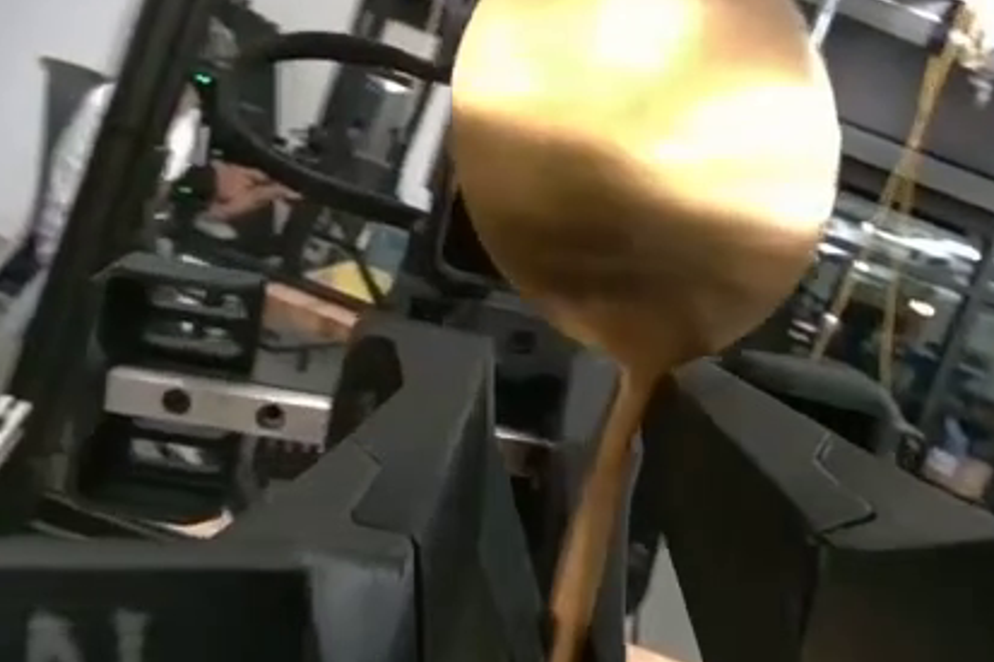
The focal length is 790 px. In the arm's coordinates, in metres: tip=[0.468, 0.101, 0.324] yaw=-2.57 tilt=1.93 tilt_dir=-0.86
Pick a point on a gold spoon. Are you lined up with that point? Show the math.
Gold spoon: pixel (646, 138)
Where the gripper would land, going straight down: (481, 639)
Offset right in the picture ≈ -0.007 m (measured parallel to the ground, though from here the point appears right of the landing spot)
Offset up in the picture ≈ -0.025 m (measured parallel to the ground, though from here the point appears above the landing spot)
Picture right, in the arm's axes = (cos(yaw), sin(yaw)) = (cos(-2.57), sin(-2.57)) = (-0.841, -0.541)
Picture up, in the arm's axes = (-sin(yaw), cos(yaw)) = (0.541, -0.841)
Move = offset right * picture right + offset up * picture up = -0.007 * (-0.841, -0.541) + (-0.025) * (0.541, -0.841) = (-0.008, 0.025) m
Goal = tip + move = (0.468, 0.101) + (-0.008, 0.025) = (0.460, 0.126) m
Length of the move = sqrt((-0.008)^2 + 0.025^2) = 0.026 m
Lined up (within 0.02 m)? 0.026 >= 0.02, so no
